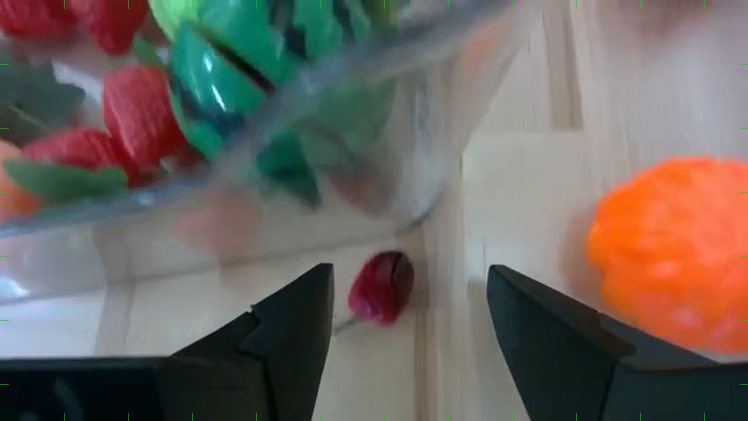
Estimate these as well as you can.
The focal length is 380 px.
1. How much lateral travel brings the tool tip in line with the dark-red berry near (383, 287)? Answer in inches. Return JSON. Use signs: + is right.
{"right_in": -0.3}
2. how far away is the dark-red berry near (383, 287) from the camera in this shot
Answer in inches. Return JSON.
{"answer_in": 4.6}
